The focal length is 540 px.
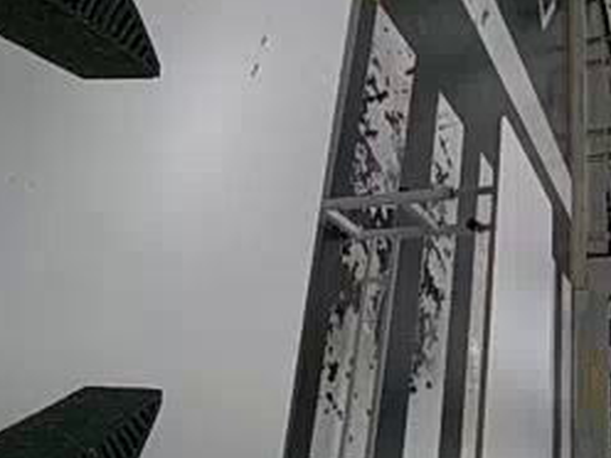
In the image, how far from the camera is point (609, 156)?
6584mm

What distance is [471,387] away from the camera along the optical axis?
3.09 m

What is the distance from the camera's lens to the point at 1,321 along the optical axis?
1.116ft

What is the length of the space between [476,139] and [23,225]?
337.1 centimetres

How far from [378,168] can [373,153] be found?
7.2 cm

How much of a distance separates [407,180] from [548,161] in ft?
10.95

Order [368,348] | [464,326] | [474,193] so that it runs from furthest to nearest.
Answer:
[464,326] → [368,348] → [474,193]

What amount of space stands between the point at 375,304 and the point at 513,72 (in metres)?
2.98

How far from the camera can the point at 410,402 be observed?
2.41 m

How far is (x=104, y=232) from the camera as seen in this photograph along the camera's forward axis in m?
0.40

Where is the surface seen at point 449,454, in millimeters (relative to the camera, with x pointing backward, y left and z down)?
(-2767, -766, 1196)

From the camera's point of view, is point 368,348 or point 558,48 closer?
point 368,348

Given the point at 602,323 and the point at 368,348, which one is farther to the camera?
the point at 602,323

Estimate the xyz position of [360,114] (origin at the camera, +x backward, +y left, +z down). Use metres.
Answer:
(-2.197, -0.233, -0.473)

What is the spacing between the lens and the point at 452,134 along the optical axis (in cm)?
304.1

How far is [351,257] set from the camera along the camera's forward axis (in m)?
2.08

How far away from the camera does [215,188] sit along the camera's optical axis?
0.49m

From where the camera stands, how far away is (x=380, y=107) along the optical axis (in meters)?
2.34

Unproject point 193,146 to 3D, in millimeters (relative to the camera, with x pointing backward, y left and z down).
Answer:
(-472, 95, -71)

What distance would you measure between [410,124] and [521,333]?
1.50m

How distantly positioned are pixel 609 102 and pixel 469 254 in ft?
20.02

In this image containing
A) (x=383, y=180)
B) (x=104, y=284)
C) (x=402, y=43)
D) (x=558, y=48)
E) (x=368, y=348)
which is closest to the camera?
(x=104, y=284)

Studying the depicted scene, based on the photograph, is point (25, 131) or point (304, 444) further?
point (304, 444)
